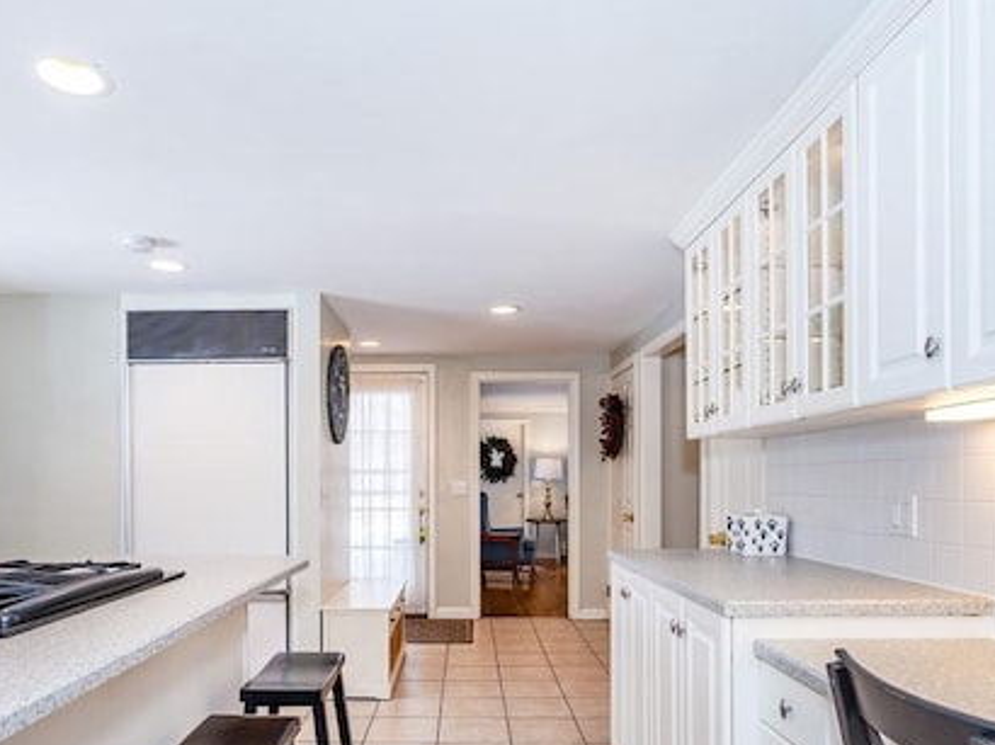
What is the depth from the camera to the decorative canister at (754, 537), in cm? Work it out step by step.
Edges: (725, 534), (789, 534)
Actual size across the line of sight: about 23.5 cm
Size in pixels = 789 - 725 = 64 px
Focal length: about 740 px
Distance = focal length * actual size / size in pixels = 740 * 23.5 / 64 = 271.7 cm
